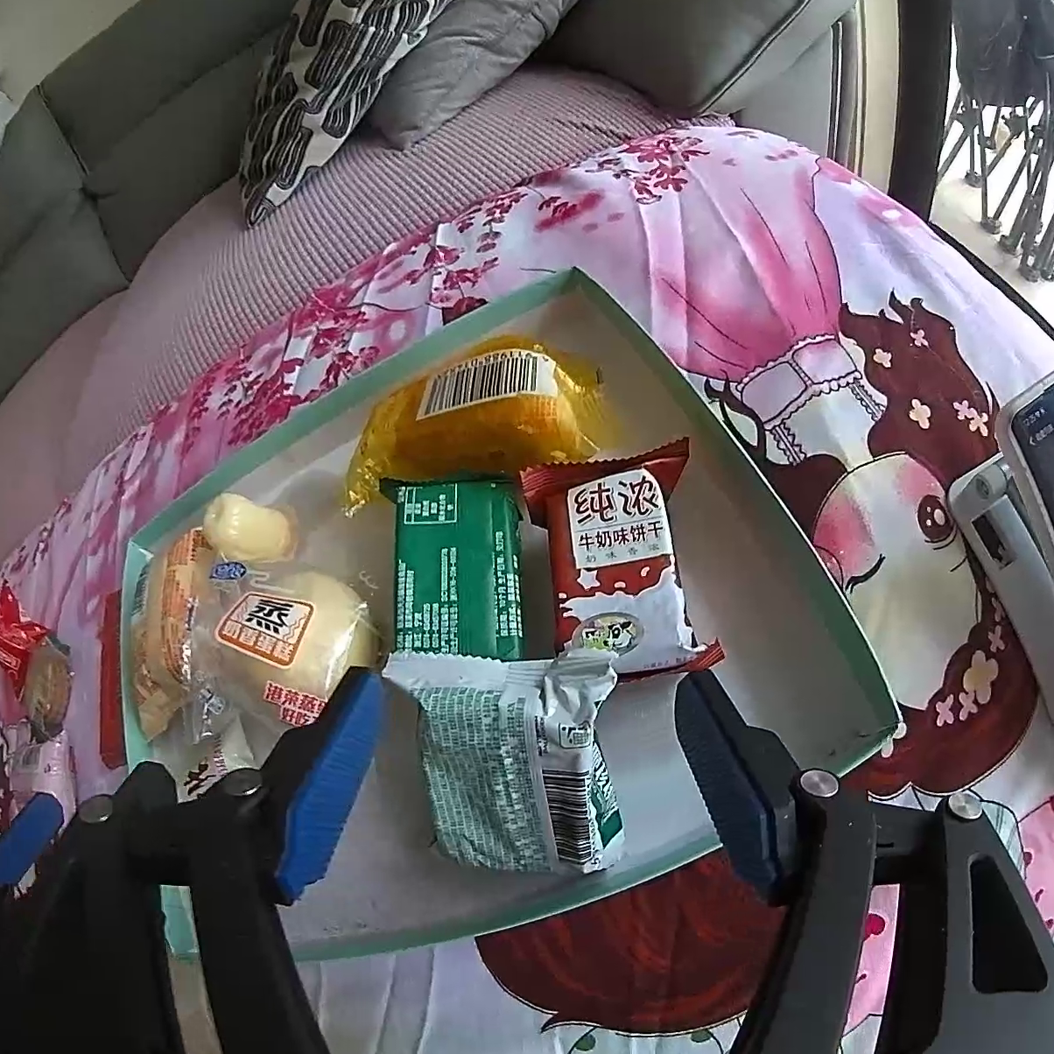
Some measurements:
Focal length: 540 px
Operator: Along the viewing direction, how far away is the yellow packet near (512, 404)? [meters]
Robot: 0.18
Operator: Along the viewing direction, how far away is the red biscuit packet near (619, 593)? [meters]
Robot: 0.16
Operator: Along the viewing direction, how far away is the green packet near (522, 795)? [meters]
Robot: 0.14
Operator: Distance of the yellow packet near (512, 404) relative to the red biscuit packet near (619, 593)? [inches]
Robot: 3
